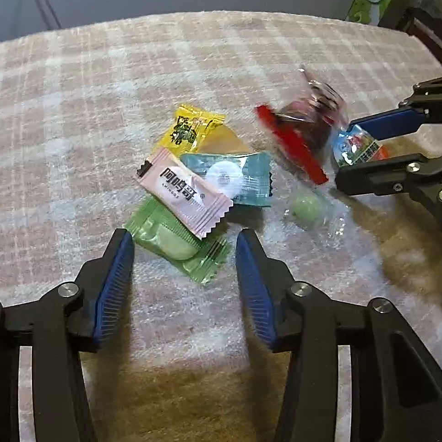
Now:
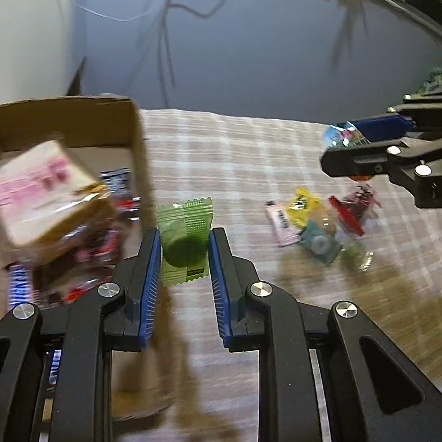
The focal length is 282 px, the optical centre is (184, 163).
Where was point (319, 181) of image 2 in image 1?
[225, 89]
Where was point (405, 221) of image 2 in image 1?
hidden
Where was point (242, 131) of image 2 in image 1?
[88, 41]
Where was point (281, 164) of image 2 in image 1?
[151, 73]
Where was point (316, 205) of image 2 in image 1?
[218, 133]
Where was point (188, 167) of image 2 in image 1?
out of view
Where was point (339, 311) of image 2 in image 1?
on the gripper
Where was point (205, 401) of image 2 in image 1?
out of view
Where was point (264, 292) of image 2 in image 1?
on the gripper
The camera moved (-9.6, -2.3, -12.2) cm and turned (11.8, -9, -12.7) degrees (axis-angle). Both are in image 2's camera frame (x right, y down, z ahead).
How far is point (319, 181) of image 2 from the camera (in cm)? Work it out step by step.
Match in image 1: (225, 89)
Lens distortion: too large to triangulate
Estimated depth ~ 30.5 cm
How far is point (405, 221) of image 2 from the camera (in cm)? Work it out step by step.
Match in image 1: hidden, so can't triangulate
Estimated depth ~ 27.8 cm
